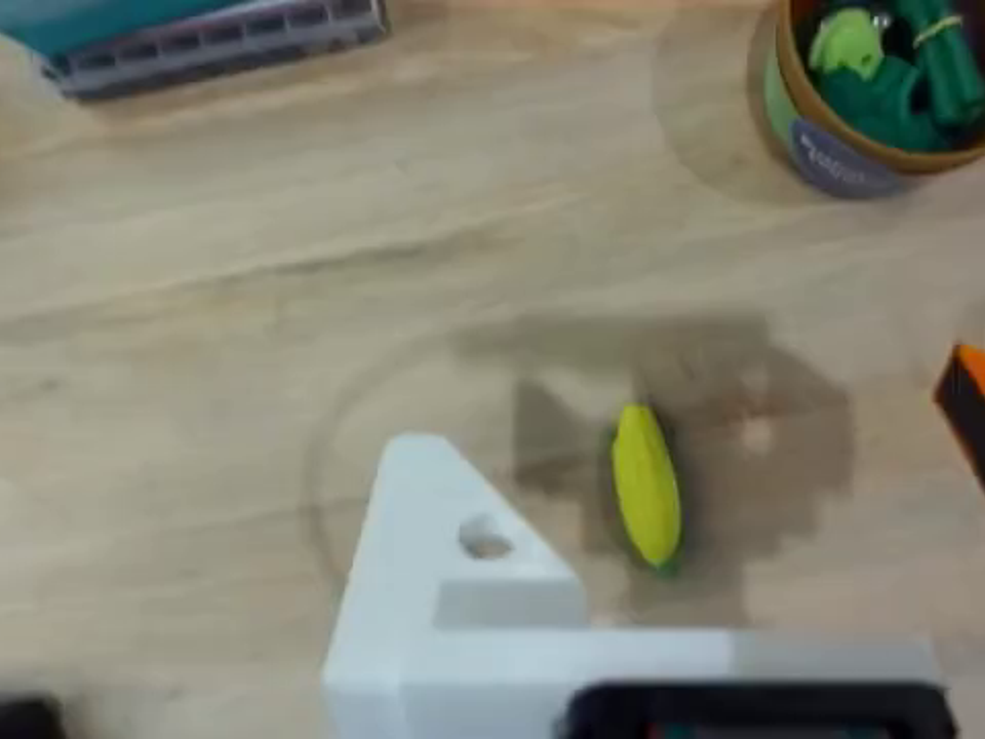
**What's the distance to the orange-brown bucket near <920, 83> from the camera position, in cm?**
around 40 cm

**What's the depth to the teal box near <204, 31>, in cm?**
around 43 cm

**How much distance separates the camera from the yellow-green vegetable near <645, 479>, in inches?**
around 16 in

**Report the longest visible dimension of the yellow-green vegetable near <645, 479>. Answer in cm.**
around 9 cm

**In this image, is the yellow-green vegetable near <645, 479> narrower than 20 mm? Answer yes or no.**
no

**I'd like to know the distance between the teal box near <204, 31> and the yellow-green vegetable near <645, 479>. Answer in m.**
around 0.36 m

